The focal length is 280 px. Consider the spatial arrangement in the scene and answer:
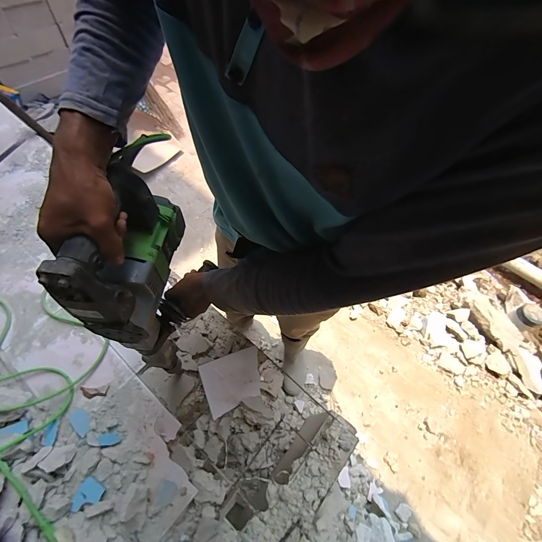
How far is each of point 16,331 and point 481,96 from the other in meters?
1.077

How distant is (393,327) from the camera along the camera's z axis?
156.1 centimetres

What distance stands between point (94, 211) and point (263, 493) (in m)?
1.138

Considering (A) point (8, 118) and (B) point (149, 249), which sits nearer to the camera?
(B) point (149, 249)

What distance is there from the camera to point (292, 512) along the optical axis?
66.1 cm

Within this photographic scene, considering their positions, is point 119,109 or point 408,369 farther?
point 408,369

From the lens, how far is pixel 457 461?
1.297m

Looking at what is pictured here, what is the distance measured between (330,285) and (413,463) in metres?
1.373

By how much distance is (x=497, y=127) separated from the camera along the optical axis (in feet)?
0.436

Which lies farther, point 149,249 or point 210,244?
point 210,244

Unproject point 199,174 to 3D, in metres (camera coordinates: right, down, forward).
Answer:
(-0.500, -0.669, 1.969)

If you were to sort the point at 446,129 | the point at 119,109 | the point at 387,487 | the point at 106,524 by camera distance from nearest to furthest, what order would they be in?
the point at 446,129, the point at 119,109, the point at 106,524, the point at 387,487

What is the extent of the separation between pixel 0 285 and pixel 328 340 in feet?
4.325

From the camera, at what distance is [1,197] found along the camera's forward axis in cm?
103.1

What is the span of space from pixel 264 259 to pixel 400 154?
0.291 m

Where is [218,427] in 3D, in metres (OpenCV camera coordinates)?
(-0.135, 0.402, 0.718)

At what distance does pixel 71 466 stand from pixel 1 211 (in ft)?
2.982

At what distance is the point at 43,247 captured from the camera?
0.906 meters

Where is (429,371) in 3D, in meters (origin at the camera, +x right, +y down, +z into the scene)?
(0.826, 0.529, 1.483)

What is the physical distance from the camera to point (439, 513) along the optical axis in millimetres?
1198

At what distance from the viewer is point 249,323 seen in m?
1.453

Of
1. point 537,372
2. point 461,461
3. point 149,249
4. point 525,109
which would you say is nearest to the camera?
point 525,109

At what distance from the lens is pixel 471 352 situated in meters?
1.565
